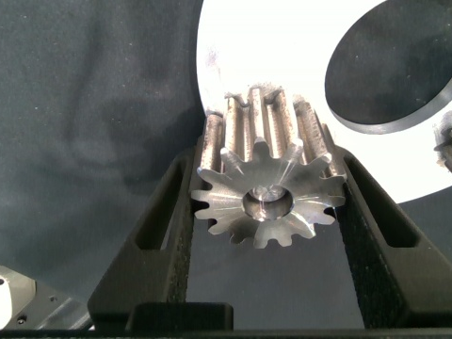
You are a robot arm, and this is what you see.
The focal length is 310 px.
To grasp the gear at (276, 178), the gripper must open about 4 cm.
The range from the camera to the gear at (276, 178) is 9 cm.
